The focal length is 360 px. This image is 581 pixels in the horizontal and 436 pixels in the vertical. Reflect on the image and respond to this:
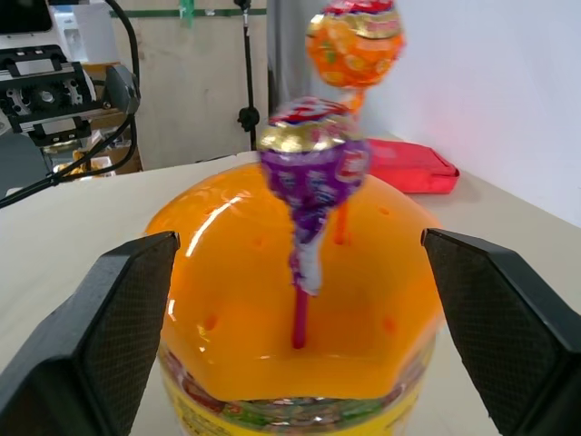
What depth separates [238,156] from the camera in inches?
29.27

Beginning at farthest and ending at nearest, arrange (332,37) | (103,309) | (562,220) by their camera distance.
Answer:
(562,220), (332,37), (103,309)

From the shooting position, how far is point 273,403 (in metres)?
0.12

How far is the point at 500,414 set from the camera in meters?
0.07

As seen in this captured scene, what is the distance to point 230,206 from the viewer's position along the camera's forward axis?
0.525 ft

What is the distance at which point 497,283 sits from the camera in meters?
0.07

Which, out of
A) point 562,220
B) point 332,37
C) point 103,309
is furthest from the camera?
point 562,220

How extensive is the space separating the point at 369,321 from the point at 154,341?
68 mm

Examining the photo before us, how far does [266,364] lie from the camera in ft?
0.38

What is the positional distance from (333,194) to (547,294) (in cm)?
4.9

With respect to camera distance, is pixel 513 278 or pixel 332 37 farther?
pixel 332 37

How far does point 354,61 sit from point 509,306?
0.08m

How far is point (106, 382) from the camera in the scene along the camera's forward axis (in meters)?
0.06

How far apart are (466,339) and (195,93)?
0.95 m

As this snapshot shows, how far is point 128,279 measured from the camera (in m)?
0.07

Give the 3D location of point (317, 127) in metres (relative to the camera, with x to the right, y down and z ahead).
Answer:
(0.008, -0.023, 0.091)

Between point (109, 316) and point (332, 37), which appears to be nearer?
point (109, 316)

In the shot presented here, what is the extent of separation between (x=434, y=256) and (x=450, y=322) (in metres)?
0.02

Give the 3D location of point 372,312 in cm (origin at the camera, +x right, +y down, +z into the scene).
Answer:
(3.0, 3.2, 11.9)

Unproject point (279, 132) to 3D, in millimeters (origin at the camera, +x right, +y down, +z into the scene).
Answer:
(-1, -22, 93)

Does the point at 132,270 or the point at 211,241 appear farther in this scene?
the point at 211,241

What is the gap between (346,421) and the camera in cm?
13.3

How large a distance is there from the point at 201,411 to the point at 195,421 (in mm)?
12
